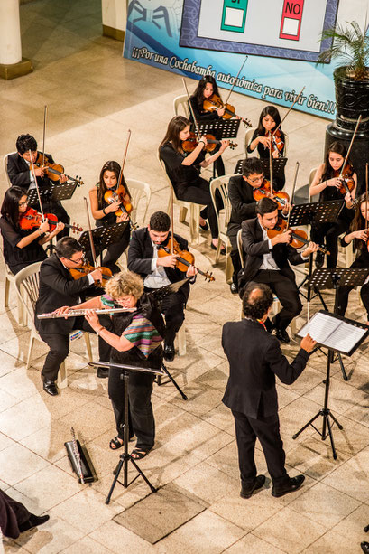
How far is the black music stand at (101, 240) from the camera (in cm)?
1133.9
